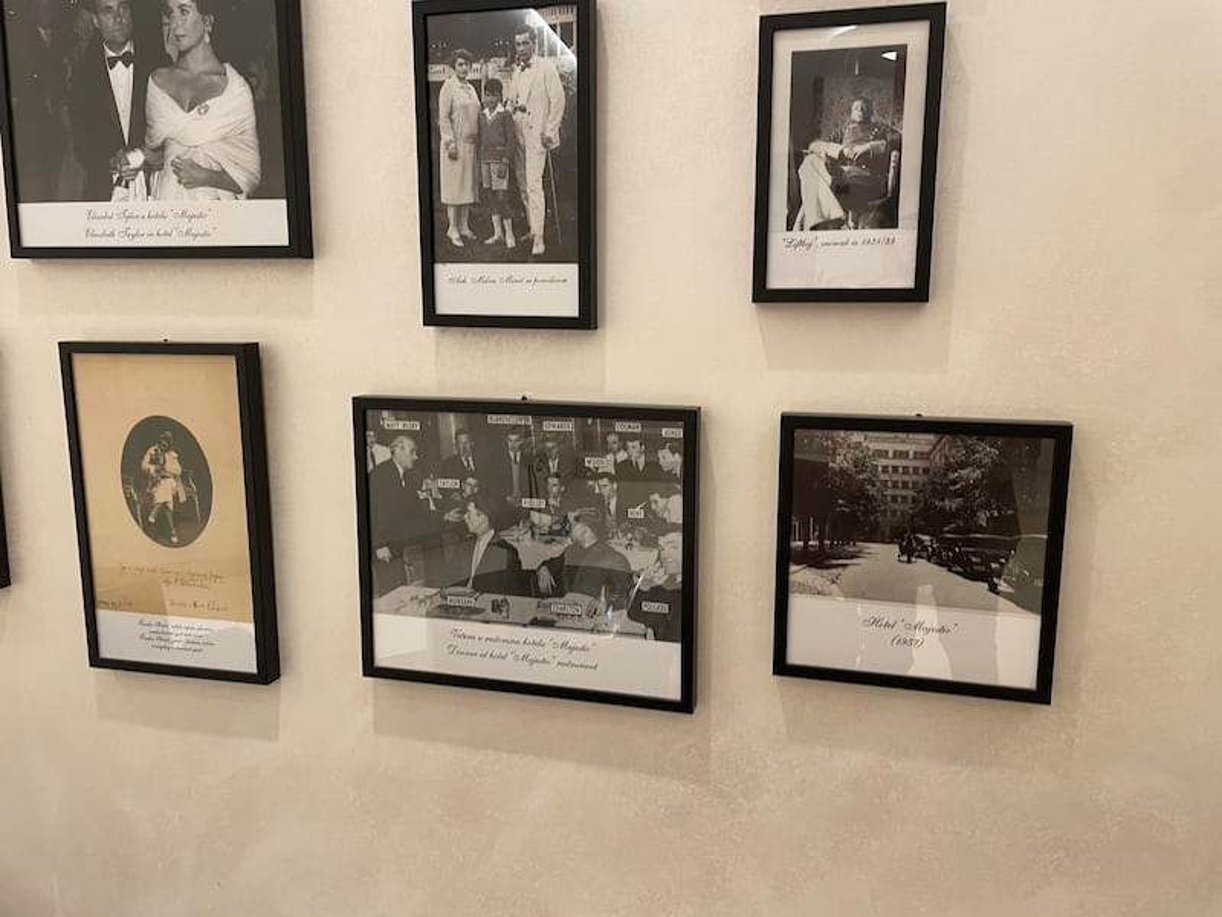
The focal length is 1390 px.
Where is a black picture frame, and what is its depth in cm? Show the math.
Pixel: (145, 534)
Opposite edges: (148, 344), (200, 677)
Span in pixels = sqrt((200 - 148)^2 + (677 - 344)^2) = 337 px
True span: about 42.3 cm
Distance from the camera = focal length * true span / span in pixels = 1390 * 42.3 / 337 = 174.5 cm
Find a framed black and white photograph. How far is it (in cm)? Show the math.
Pixel: (530, 546)
Opposite edges: (356, 494), (695, 598)
Span in pixels = sqrt((695 - 356)^2 + (598 - 494)^2) = 355 px
True span: about 41.7 cm
Distance from the camera = focal length * true span / span in pixels = 1390 * 41.7 / 355 = 163.3 cm
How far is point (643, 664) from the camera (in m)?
1.626
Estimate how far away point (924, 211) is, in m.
1.463
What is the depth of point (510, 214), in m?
1.573
